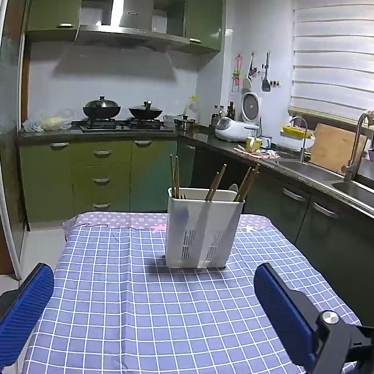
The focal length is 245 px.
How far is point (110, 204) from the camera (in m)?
2.04
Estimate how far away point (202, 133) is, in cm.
205.7
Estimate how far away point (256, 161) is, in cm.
120.3
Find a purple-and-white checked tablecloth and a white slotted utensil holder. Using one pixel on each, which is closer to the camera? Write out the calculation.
Purple-and-white checked tablecloth: at (140, 319), depth ≈ 36.5 cm
White slotted utensil holder: at (201, 230), depth ≈ 46.2 cm
Compare the depths: 36.5 < 46.2
Answer: purple-and-white checked tablecloth
